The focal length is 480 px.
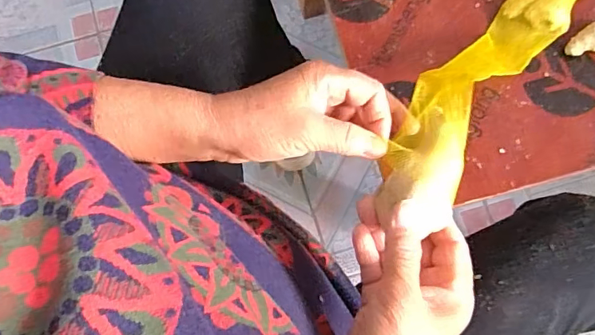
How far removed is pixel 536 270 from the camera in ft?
1.298

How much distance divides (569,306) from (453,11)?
27.5cm

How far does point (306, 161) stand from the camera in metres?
0.870

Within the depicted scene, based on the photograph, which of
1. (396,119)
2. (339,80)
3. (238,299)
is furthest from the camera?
(396,119)

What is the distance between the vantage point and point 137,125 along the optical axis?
31.6 cm

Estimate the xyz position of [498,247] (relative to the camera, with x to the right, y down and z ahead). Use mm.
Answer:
(178, 71, 427)

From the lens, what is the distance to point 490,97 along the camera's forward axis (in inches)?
16.93

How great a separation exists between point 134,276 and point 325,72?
19.4cm

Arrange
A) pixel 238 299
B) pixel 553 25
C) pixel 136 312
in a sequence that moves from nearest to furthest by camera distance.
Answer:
1. pixel 136 312
2. pixel 238 299
3. pixel 553 25

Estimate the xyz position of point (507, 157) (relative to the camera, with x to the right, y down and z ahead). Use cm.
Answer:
(17.9, -0.8, 41.5)

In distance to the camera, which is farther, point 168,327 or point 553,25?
point 553,25

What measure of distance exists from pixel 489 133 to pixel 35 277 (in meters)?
0.367

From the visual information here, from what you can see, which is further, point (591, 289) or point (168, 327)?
point (591, 289)

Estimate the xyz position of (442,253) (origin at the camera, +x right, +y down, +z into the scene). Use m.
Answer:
(0.095, 0.056, 0.316)

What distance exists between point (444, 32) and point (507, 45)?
56mm

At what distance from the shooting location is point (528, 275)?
396 millimetres

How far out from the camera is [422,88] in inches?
13.98

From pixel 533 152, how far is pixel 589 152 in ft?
0.159

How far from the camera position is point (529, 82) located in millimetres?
436

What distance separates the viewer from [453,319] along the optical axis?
284 mm

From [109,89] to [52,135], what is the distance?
0.413 ft

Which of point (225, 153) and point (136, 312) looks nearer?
point (136, 312)

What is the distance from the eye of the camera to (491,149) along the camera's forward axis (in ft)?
1.371
